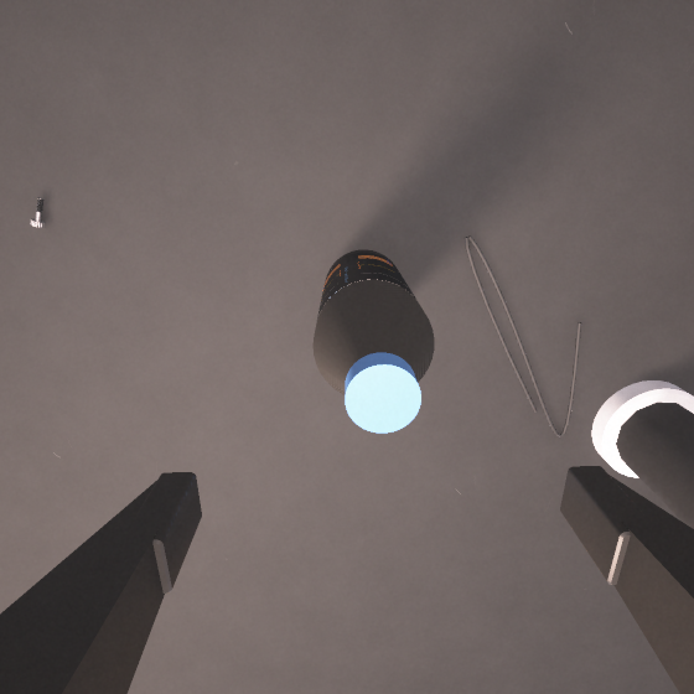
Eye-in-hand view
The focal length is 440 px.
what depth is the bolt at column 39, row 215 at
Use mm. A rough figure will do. 333 millimetres
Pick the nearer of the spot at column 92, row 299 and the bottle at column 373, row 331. The bottle at column 373, row 331
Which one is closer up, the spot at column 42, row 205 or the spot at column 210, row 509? The spot at column 42, row 205
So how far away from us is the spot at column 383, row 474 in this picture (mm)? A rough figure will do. 421 millimetres
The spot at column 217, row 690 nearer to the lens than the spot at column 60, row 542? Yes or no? No
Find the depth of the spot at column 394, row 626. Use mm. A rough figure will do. 490 millimetres
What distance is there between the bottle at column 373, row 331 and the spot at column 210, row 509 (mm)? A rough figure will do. 325 millimetres
